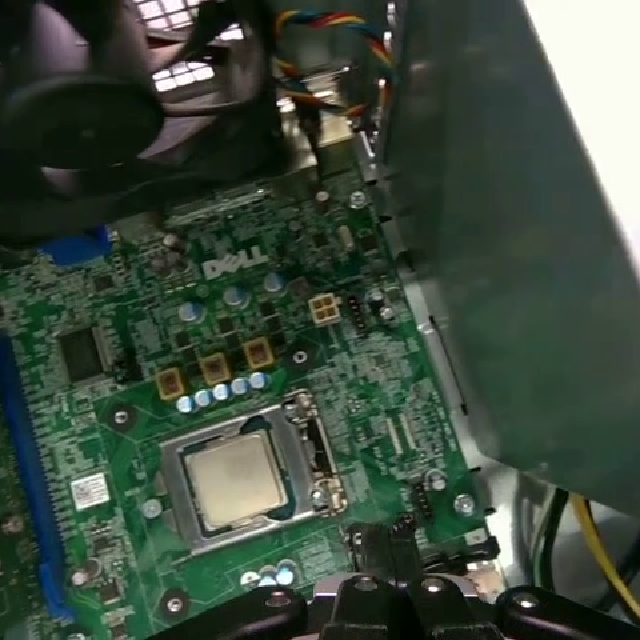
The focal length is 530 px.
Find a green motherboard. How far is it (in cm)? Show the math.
Pixel: (230, 390)
Edges: (37, 456), (424, 348)
Size in the image = √((424 − 37)² + (456 − 348)²) = 402 px
True size ≈ 16.1 cm
Distance = focal length × true size / size in the image = 530 × 16.1 / 402 = 21.2 cm
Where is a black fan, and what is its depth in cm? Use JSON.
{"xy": [55, 139], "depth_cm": 12.3}
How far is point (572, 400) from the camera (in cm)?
11.6
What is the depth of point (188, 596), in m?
0.203
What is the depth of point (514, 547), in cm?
21.7
